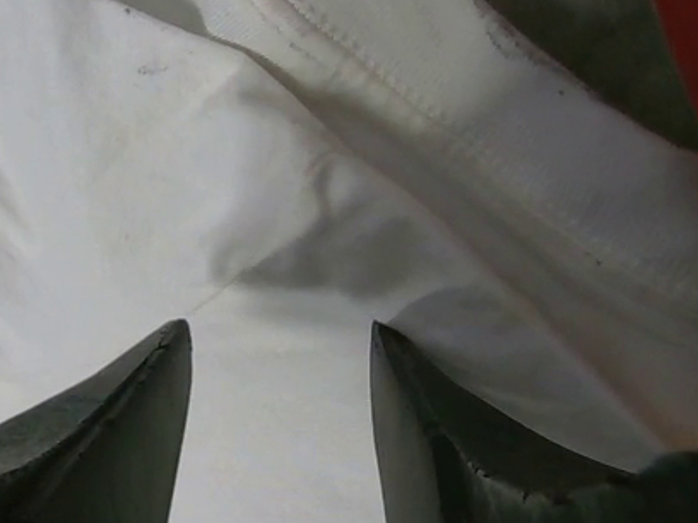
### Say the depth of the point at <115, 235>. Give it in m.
0.173 meters or so.

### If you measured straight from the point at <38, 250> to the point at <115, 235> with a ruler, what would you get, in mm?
My estimate is 39 millimeters.

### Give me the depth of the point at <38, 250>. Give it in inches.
7.7 inches or so.

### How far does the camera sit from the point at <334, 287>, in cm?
14.7 centimeters from the camera.

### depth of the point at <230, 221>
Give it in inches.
Estimated at 5.8 inches.

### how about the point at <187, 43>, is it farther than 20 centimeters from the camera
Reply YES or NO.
NO

